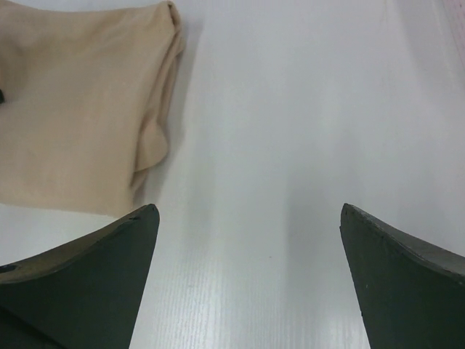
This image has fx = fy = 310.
Question for the scene: gripper goes 30 cm ahead in its facing direction — is the cloth at (59, 149) still beyond it?
a. No
b. Yes
a
Could you tell me how far to the left or right the cloth at (59, 149) is from the fingers?
a. left 19.6 cm
b. right 19.6 cm
a
